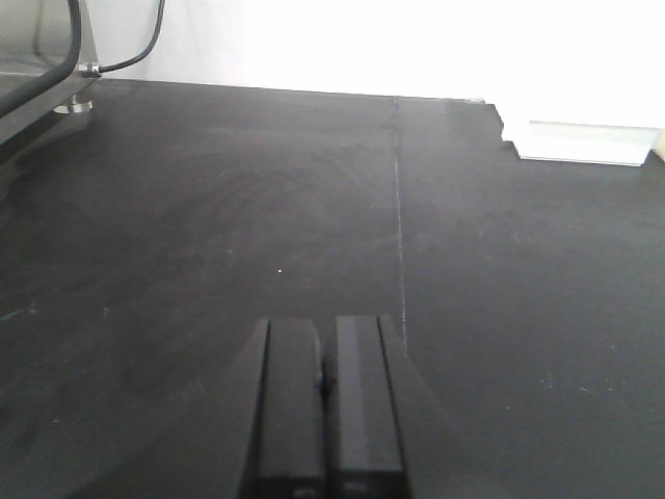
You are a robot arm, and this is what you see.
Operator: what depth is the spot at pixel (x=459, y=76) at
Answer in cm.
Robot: Maybe 73.9 cm.
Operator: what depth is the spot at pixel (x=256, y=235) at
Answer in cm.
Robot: Maybe 43.5 cm.
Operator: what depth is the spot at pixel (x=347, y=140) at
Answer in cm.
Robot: Maybe 61.5 cm.
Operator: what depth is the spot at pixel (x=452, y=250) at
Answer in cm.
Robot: Maybe 42.3 cm.
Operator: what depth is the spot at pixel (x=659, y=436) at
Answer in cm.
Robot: Maybe 27.7 cm.
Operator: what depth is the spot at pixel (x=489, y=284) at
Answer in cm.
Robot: Maybe 38.5 cm.
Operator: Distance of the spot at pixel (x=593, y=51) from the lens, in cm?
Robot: 69.3 cm from the camera.
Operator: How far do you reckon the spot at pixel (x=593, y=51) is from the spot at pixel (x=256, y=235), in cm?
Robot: approx 55.3 cm
